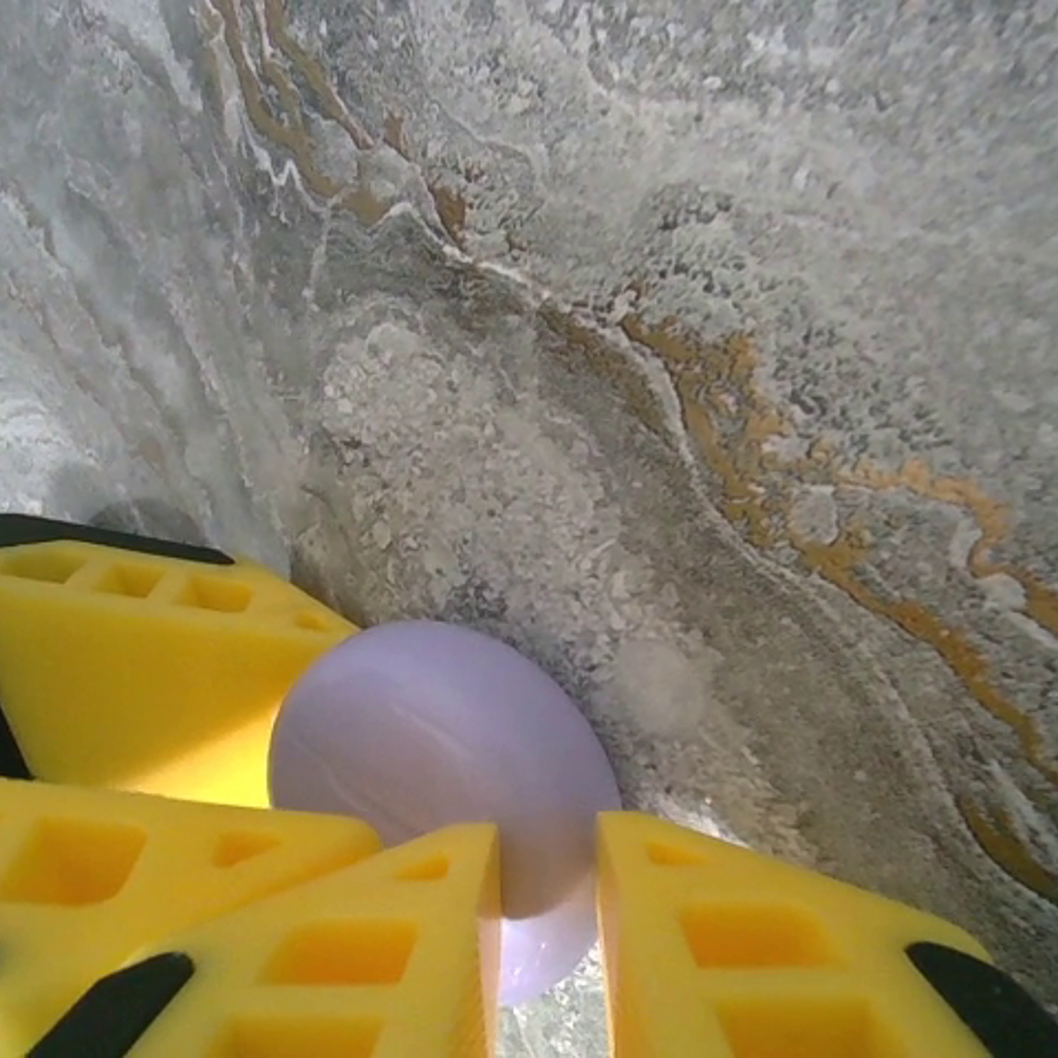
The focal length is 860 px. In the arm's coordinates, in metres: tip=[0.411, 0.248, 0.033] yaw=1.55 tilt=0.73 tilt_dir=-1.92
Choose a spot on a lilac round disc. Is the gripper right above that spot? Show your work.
Lilac round disc: at (419, 728)
Going straight down, the gripper lands at: (551, 853)
Error right in the picture ≈ -0.016 m
Error up in the picture ≈ 0.012 m
Picture right, in the arm's axes = (cos(yaw), sin(yaw)) = (cos(1.55), sin(1.55)) = (0.021, 1.000)
Picture up, in the arm's axes = (-sin(yaw), cos(yaw)) = (-1.000, 0.021)
Move = error right × picture right + error up × picture up = -0.016 × (0.021, 1.000) + 0.012 × (-1.000, 0.021) = (-0.012, -0.016) m
Target = tip + move = (0.411, 0.248) + (-0.012, -0.016) = (0.399, 0.232) m
Length of the move = √((-0.012)² + (-0.016)²) = 0.02000 m
Lined up (within 0.02 m)? 0.02000 ≥ 0.02, so no
